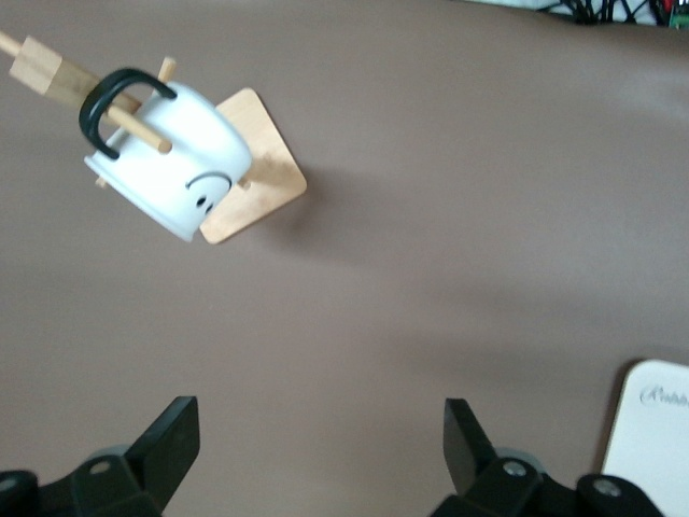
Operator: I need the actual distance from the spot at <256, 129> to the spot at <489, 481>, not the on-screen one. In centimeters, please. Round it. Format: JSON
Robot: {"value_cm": 54}
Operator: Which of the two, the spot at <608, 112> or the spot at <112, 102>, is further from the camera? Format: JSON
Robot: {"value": "spot at <608, 112>"}
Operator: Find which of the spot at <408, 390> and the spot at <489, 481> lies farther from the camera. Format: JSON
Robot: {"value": "spot at <408, 390>"}
